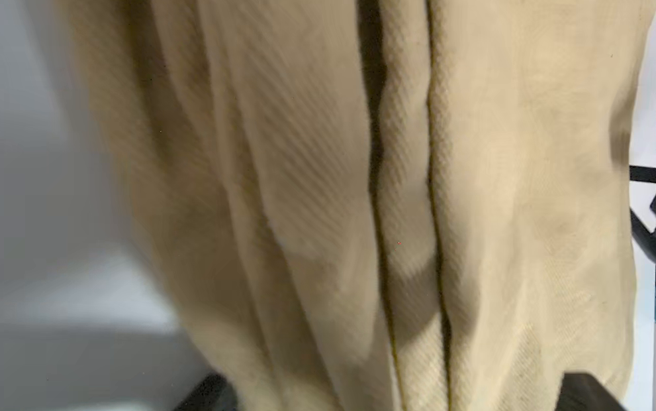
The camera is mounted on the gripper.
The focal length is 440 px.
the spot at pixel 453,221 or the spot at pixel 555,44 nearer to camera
The spot at pixel 453,221.
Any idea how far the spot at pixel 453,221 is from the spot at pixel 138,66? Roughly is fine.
7 centimeters.
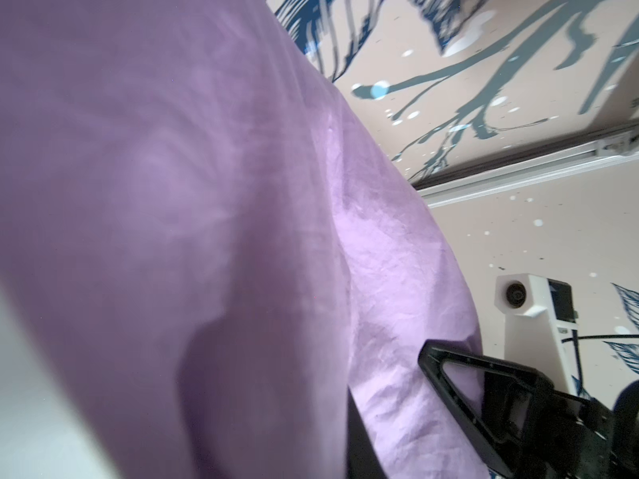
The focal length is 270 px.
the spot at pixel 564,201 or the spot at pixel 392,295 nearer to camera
The spot at pixel 392,295.
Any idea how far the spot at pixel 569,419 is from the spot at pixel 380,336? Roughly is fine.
13 centimeters.
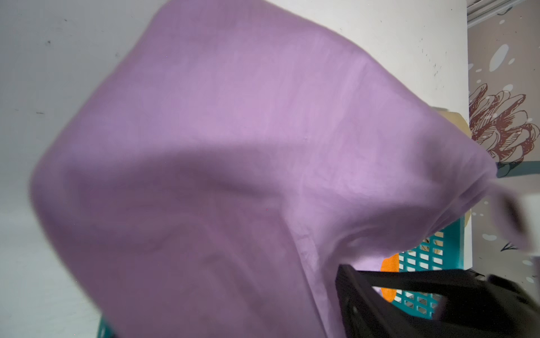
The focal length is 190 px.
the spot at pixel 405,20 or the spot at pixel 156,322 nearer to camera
The spot at pixel 156,322.
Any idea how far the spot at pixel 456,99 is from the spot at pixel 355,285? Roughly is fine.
65 centimeters.
